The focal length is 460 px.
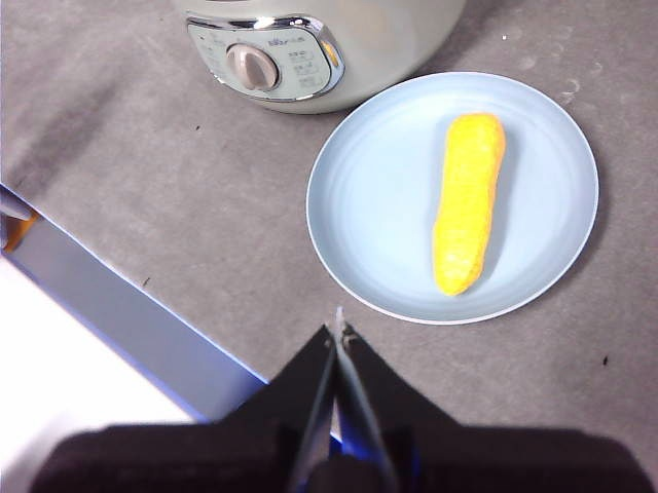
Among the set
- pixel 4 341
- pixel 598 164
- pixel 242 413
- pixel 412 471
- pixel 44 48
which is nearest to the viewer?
pixel 412 471

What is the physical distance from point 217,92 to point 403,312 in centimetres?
29.9

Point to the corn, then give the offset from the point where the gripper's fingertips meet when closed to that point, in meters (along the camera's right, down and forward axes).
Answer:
(467, 202), offset (0.085, -0.054, 0.170)

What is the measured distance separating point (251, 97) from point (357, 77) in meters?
0.087

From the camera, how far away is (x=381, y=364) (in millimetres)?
103

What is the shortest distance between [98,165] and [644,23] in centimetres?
50.0

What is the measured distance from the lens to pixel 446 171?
1.049 ft

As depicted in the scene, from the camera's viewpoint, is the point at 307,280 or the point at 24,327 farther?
the point at 24,327

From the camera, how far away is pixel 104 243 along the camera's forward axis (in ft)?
1.394

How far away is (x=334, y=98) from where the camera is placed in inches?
14.35

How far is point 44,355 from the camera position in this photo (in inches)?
15.89

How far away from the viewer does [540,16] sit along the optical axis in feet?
1.272

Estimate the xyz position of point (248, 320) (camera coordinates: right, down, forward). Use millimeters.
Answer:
(-68, 58, 355)

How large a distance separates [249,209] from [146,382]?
162 mm

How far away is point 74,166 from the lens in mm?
477

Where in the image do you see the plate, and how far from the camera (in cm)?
[361, 204], 35.9 cm

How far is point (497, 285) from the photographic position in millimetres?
306

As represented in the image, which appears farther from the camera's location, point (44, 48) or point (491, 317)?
point (44, 48)

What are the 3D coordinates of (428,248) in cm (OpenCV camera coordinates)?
(6.5, 0.2, 33.1)
